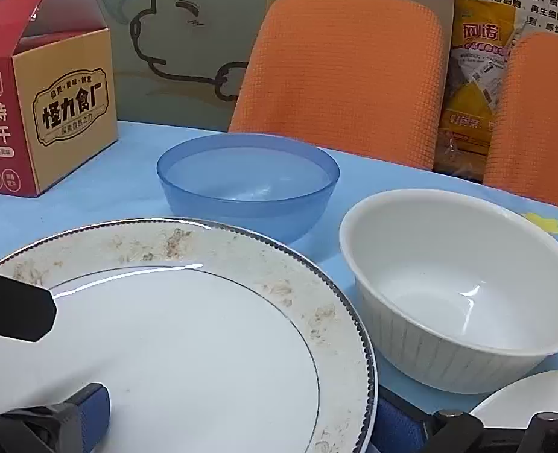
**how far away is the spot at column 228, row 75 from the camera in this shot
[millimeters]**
About 1404 mm.

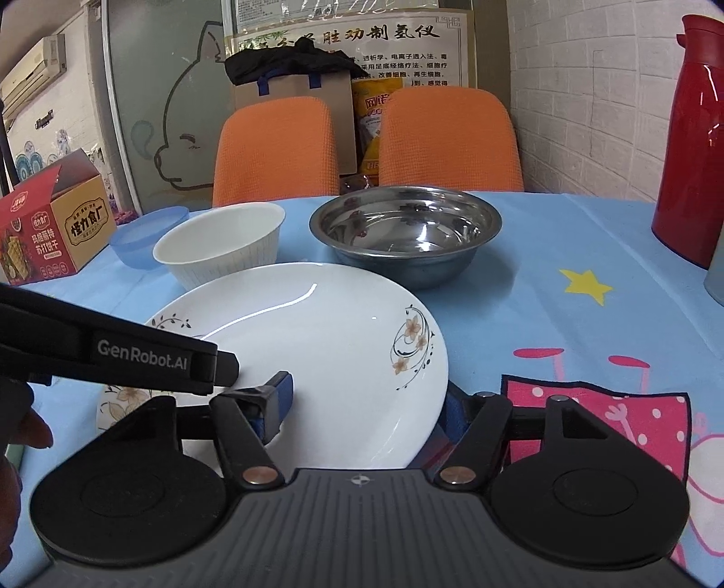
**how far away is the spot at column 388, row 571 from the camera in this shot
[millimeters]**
About 34 mm.

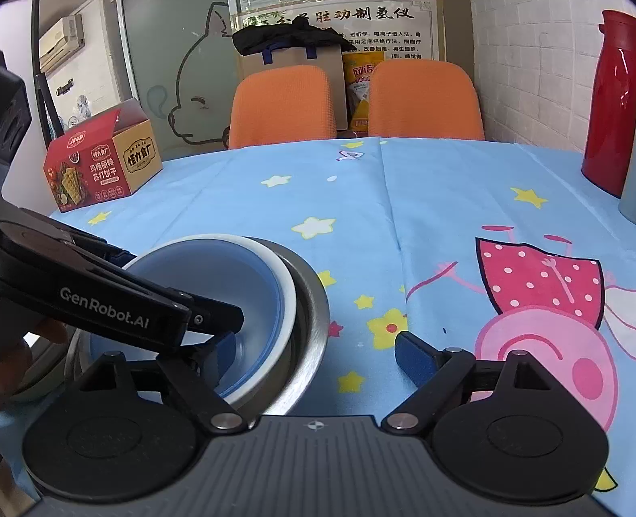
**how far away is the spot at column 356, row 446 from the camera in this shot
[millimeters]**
About 49 mm.

